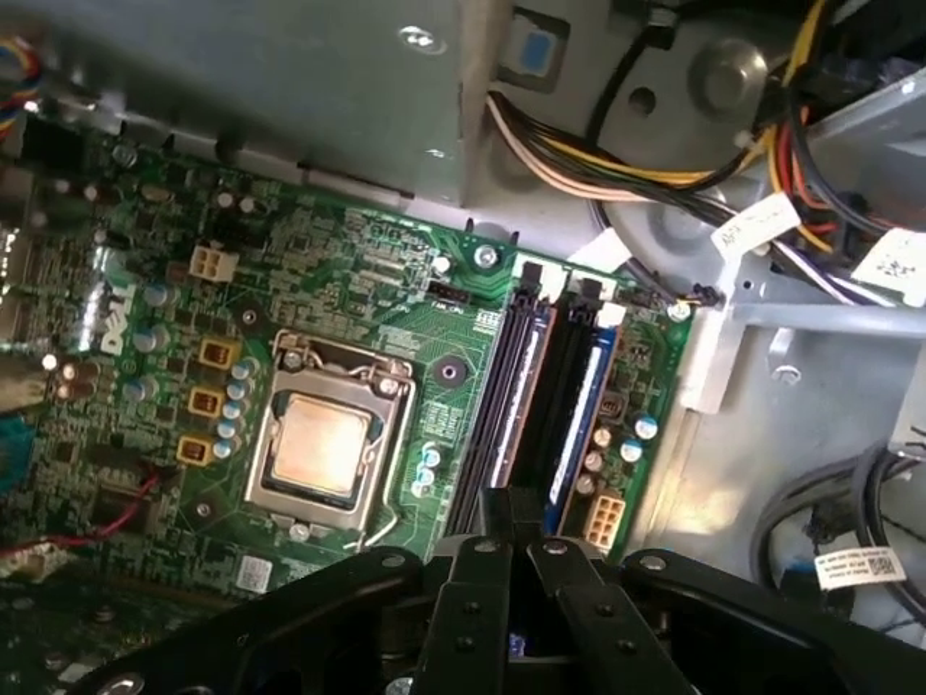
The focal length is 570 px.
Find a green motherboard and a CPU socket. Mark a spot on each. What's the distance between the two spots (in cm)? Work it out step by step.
Green motherboard: at (271, 354), depth ≈ 20.6 cm
CPU socket: at (342, 398), depth ≈ 20.4 cm
Offset across the image ≈ 3.1 cm
Depth offset = 20.6 − 20.4 = 0.2 cm
Total distance = √(offset across the image² + depth offset²) = √(3.1² + 0.2²) = 3.1 cm
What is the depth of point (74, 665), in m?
0.168
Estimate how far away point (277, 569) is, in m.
0.217
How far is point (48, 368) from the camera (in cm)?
20.1
